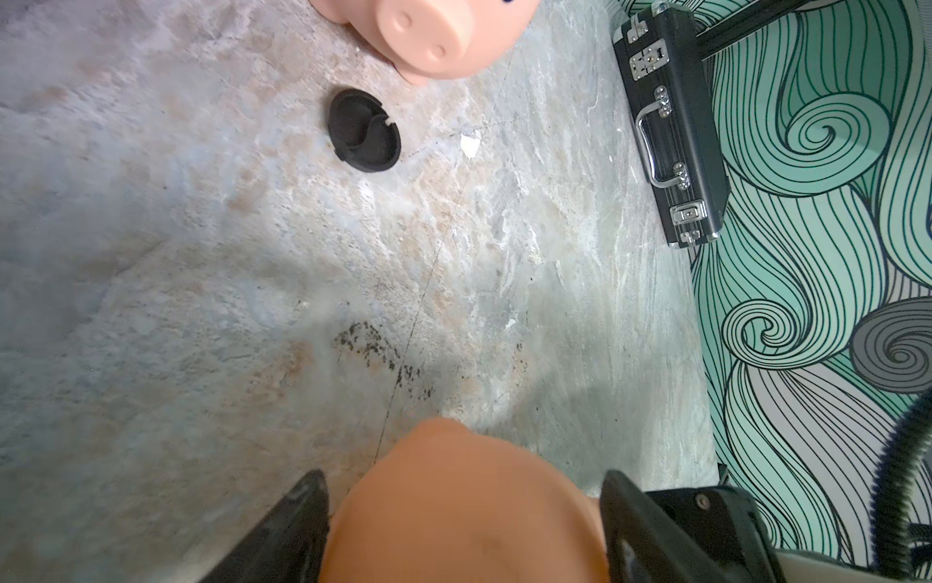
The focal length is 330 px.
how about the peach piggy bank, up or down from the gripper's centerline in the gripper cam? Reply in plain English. Should be up.
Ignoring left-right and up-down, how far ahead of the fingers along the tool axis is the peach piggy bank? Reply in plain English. 9cm in the pointing direction.
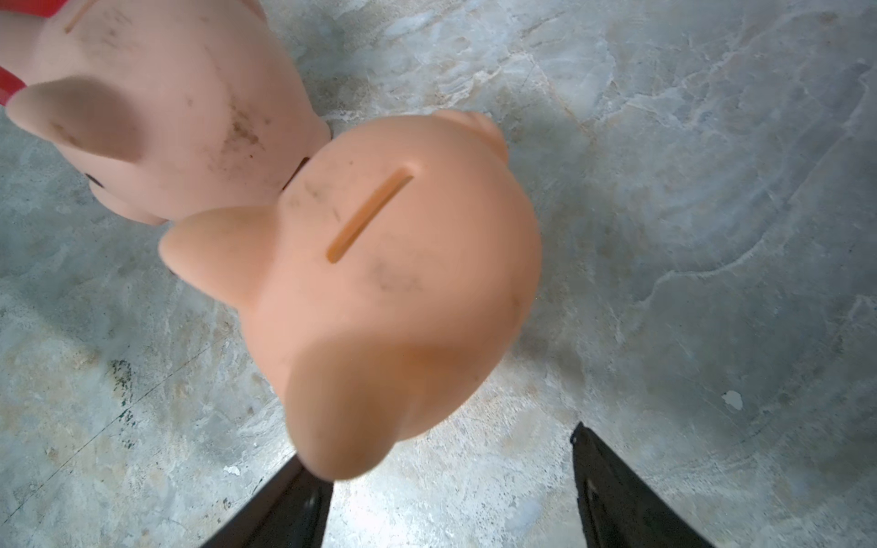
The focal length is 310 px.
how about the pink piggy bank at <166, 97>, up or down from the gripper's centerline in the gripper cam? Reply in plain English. Should be up.
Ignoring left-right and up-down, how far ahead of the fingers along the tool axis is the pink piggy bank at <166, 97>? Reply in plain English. 8cm in the pointing direction.
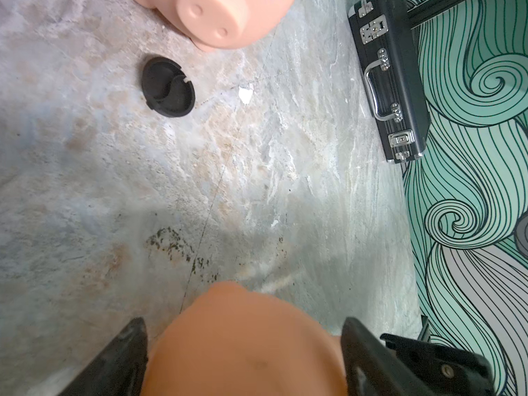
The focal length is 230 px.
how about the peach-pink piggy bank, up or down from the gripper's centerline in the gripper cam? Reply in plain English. Should be up.
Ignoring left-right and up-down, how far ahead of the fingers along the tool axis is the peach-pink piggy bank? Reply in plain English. 8cm in the pointing direction.
